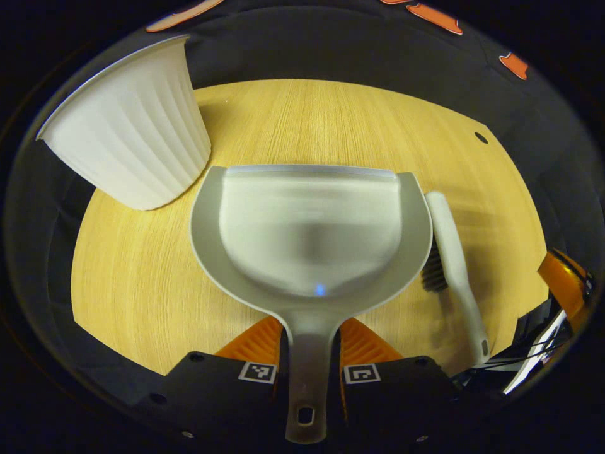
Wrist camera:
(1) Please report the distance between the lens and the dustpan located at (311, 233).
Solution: 16.6 centimetres
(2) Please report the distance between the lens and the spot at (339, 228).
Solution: 16.6 centimetres
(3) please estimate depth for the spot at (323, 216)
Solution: 16.9 centimetres
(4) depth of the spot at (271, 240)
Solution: 16.5 centimetres
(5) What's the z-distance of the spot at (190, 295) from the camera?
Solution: 16.1 centimetres
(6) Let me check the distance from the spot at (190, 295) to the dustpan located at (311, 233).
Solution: 13.4 centimetres
